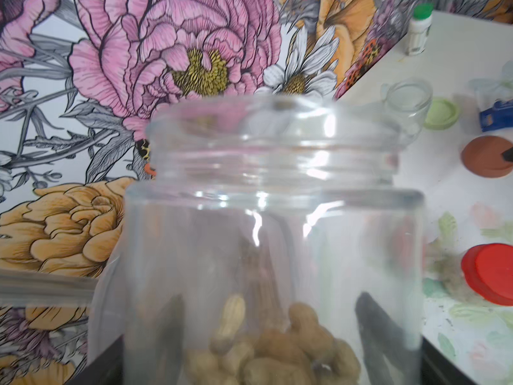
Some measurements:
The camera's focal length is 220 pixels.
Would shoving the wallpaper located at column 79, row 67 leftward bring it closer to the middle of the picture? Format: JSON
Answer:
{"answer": "no"}
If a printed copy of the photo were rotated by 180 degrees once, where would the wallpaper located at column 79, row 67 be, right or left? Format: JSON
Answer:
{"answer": "right"}
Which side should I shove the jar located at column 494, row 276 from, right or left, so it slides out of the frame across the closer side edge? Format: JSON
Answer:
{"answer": "left"}
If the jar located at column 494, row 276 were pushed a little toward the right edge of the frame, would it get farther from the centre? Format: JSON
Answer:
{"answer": "yes"}
